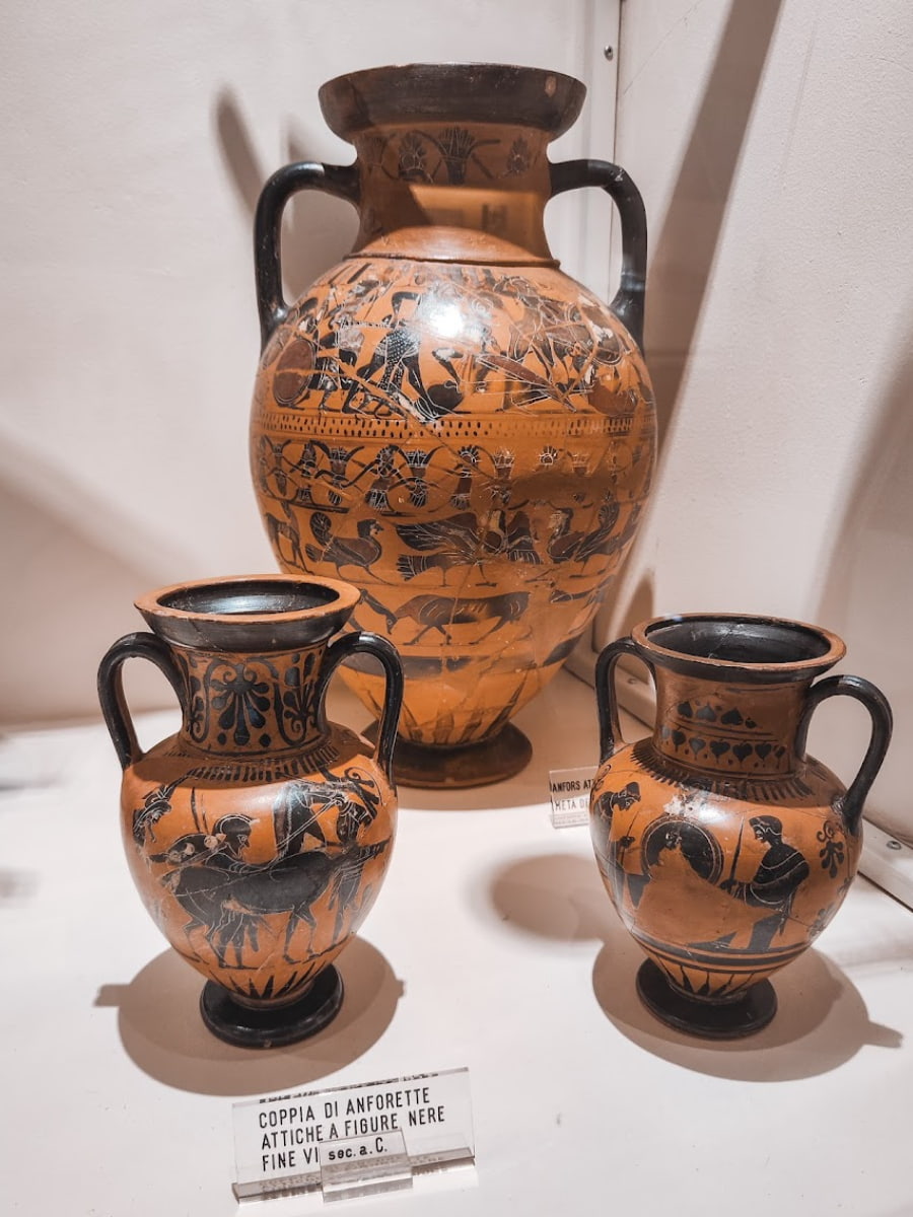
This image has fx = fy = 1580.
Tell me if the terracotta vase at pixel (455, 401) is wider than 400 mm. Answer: No
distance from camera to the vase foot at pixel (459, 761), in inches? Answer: I'd estimate 40.0 in.
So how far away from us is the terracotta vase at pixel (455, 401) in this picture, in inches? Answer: Approximately 33.6 in.
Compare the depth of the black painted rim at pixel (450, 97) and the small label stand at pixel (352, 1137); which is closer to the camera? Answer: The small label stand is nearer the lens.
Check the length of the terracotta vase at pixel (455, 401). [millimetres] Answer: It's 408 mm long.
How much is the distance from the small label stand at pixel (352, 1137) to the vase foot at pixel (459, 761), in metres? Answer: My estimate is 0.369 m.
